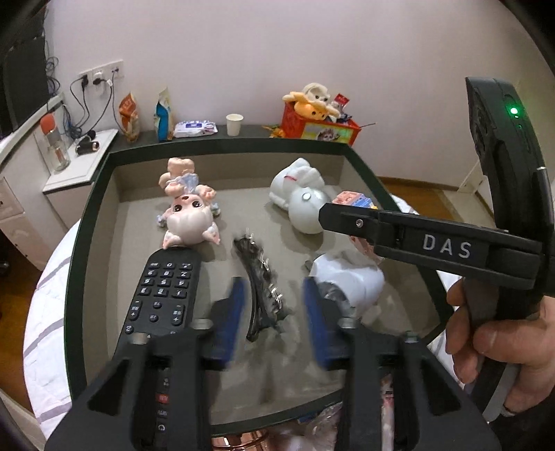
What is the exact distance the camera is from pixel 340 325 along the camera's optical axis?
7.5cm

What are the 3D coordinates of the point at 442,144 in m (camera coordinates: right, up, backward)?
(1.562, 0.771, -1.384)

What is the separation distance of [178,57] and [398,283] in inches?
40.68

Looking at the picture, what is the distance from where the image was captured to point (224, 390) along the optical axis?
11.5 centimetres

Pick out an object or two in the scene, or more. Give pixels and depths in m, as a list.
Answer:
- dark green tray (90,207): 0.127 m
- pig doll (189,217): 0.158 m
- black remote (163,295): 0.118 m
- black hair clip (258,277): 0.161 m

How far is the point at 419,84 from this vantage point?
2.954 ft

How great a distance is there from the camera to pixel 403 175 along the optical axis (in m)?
1.622

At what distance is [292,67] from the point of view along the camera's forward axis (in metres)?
0.789

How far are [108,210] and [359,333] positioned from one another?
21.9 centimetres

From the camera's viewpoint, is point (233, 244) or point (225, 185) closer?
point (233, 244)

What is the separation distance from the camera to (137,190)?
0.201 m

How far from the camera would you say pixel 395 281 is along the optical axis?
0.189 metres

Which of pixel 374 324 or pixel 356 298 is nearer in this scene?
pixel 356 298

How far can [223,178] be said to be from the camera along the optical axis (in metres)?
0.230

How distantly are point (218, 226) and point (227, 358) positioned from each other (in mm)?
148

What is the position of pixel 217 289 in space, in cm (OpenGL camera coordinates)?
(-4.4, -4.9, -16.3)

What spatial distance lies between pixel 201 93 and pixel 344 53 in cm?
72.7

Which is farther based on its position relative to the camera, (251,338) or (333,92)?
(333,92)
